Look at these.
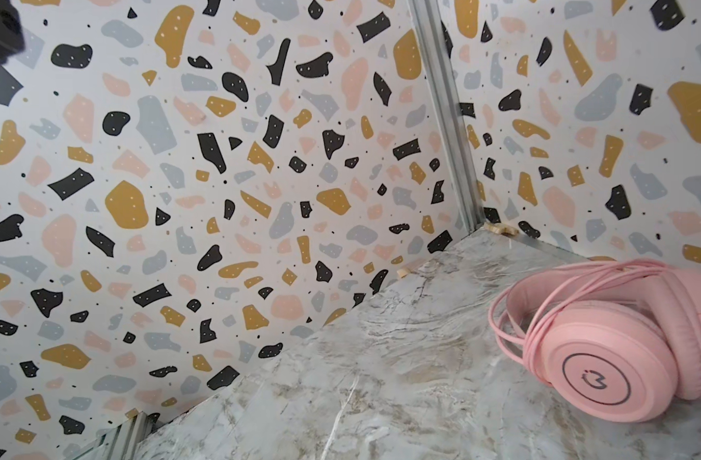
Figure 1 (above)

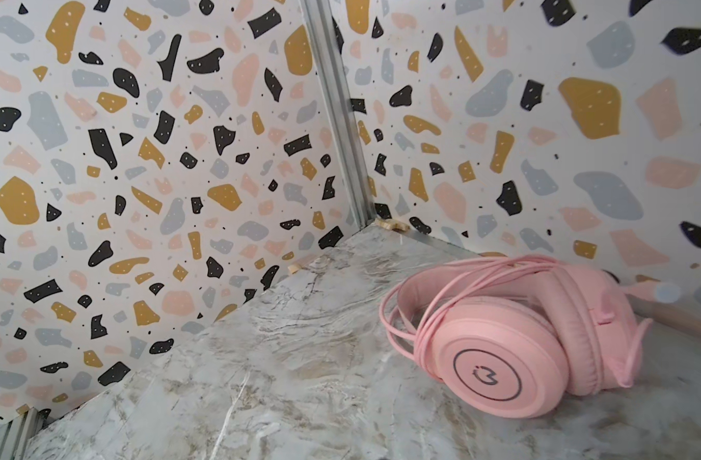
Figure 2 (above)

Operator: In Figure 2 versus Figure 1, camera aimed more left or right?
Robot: right
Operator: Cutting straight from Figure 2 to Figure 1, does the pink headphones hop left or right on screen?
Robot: right
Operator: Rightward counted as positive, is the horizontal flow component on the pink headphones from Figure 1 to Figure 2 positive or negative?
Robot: negative
